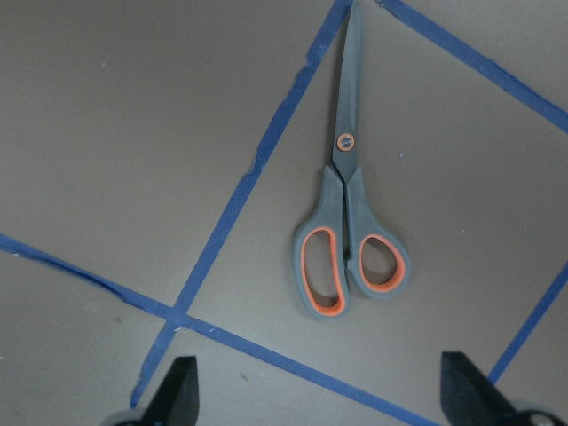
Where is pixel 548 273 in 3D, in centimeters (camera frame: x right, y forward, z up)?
(19.4, 30.3, -4.4)

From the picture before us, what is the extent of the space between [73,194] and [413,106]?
0.22 m

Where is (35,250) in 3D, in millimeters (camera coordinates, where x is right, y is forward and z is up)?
(-159, 262, -23)

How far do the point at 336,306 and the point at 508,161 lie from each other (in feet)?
0.50

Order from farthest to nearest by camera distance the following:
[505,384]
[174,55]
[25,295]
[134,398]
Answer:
[505,384], [134,398], [25,295], [174,55]

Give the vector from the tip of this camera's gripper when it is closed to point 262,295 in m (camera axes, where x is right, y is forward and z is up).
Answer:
(-0.028, 0.124, 0.002)

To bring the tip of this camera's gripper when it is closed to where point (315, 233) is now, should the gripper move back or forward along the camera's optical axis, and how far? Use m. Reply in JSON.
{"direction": "forward", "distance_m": 0.118}

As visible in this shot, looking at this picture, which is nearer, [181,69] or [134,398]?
[181,69]

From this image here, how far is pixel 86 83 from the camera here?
0.796ft

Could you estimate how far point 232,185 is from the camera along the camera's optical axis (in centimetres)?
26.5

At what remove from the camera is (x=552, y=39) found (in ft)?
0.87

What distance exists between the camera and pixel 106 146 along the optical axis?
252 millimetres

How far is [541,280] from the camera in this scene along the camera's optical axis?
0.995 feet

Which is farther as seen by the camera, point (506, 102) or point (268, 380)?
point (268, 380)

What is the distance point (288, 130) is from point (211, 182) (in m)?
0.06

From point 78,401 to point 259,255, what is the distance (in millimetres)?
166

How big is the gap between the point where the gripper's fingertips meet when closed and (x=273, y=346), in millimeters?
140

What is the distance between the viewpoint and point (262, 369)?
297 millimetres

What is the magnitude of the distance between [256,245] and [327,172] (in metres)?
0.07

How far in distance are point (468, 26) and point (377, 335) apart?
0.707 feet

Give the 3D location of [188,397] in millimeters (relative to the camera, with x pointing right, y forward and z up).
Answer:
(-31, 133, -59)

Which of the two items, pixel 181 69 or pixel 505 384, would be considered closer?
pixel 181 69

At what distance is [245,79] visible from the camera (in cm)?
25.1

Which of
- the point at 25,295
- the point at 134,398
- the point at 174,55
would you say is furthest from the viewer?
the point at 134,398

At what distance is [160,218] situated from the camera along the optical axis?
10.43 inches

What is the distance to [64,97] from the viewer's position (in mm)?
243

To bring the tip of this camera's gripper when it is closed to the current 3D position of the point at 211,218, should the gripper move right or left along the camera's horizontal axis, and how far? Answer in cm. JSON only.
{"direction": "left", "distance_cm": 6.0}
